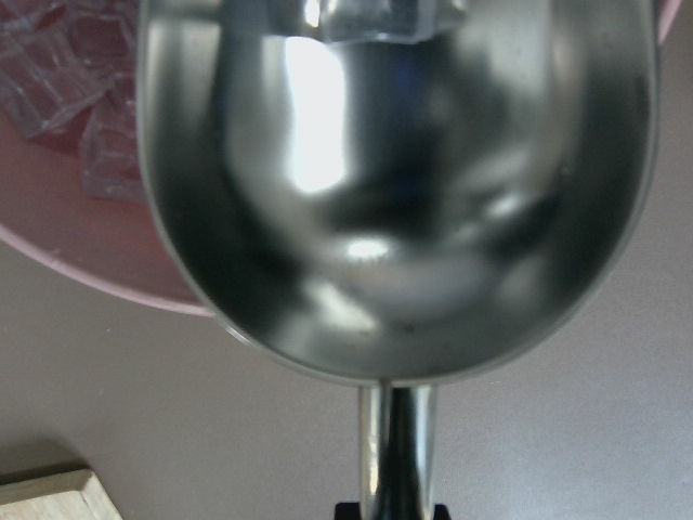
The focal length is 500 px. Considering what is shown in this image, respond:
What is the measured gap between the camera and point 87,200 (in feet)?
0.493

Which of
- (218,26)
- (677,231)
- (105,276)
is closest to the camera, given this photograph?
(218,26)

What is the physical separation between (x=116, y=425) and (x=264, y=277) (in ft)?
0.698

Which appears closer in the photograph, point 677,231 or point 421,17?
point 421,17

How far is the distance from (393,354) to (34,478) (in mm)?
278

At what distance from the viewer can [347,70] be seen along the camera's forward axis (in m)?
0.106

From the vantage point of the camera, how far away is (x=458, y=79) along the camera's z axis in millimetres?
106

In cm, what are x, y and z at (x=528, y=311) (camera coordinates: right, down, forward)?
(3.9, 1.1, 10.8)

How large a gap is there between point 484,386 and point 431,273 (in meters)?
0.188

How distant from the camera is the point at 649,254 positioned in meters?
0.249

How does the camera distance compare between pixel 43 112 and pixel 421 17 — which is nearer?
pixel 421 17

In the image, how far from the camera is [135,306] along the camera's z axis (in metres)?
0.244

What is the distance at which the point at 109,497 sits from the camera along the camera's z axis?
29.1 centimetres

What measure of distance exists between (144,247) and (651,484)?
33.4cm

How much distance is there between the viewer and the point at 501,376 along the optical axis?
274 mm

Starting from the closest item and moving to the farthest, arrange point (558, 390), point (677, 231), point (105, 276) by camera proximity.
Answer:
point (105, 276)
point (677, 231)
point (558, 390)

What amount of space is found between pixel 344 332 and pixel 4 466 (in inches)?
10.83

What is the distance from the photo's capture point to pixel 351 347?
0.351 ft

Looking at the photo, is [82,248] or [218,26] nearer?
[218,26]

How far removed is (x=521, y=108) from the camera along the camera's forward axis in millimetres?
104

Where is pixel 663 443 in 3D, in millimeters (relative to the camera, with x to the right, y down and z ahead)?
(190, 112, 301)

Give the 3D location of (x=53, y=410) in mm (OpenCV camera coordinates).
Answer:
(-156, 80, 265)

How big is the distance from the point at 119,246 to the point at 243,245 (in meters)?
0.059
